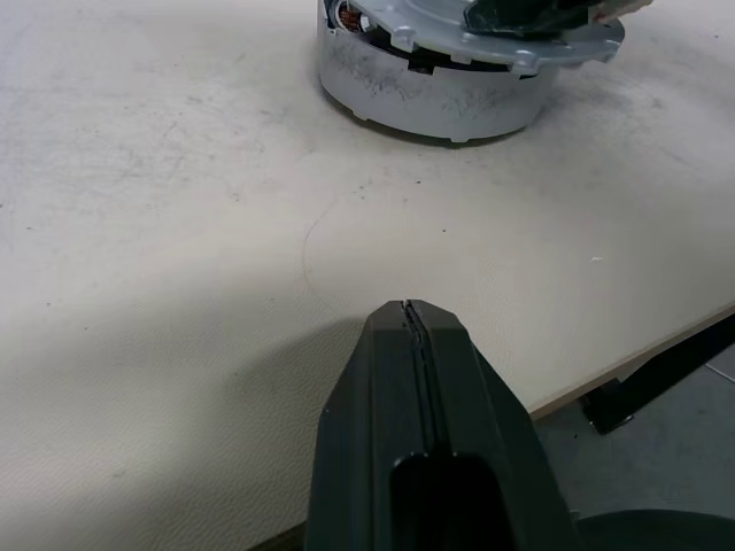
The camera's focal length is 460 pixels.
Prompt: Who's closer to the camera, the motor housing near column 431, row 96 or pixel column 528, row 315?
Response: It's pixel column 528, row 315.

Prompt: If I'm looking through this camera, how far away is pixel column 642, row 133 in cm?
Response: 18.0 cm.

Prompt: Judge whether pixel column 41, row 64 lies more than 9 cm away from the camera. Reply YES or NO.
Response: YES

Prompt: Guess how far pixel column 23, row 227 is from the lens. In cm, please.
Response: I'd estimate 11.4 cm.

Prompt: Who is nearer to the camera, pixel column 292, row 239 or pixel column 184, row 428?
Response: That's pixel column 184, row 428.

Prompt: Can you tell how far pixel column 36, row 507 is from the camera in cm?
Response: Depth: 7.8 cm.

